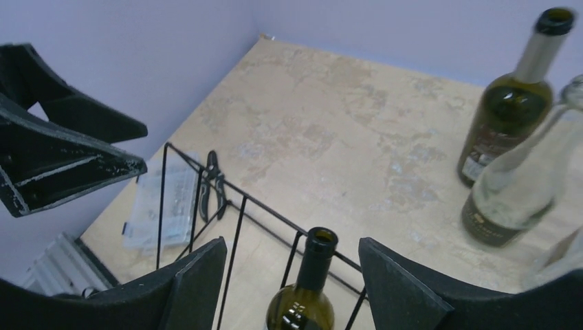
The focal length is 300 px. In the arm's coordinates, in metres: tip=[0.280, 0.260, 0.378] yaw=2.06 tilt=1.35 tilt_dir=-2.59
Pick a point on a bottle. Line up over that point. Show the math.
Bottle: at (517, 95)
Going straight down, the gripper lands at: (359, 328)
Offset right in the image ≈ 0.221 m
Offset up in the image ≈ 0.197 m
Image right, in the arm's axes = (cos(yaw), sin(yaw)) = (cos(2.06), sin(2.06)) = (-0.470, 0.883)
Image up, in the arm's axes = (-sin(yaw), cos(yaw)) = (-0.883, -0.470)
Move = offset right × image right + offset up × image up = 0.221 × (-0.470, 0.883) + 0.197 × (-0.883, -0.470) = (-0.278, 0.103) m
New position = tip + move = (0.280, 0.260) + (-0.278, 0.103) = (0.002, 0.363) m
Distance to move = √((-0.278)² + 0.103²) = 0.296 m
Lined up before the move (within 0.02 m)? 0.296 ≥ 0.02, so no
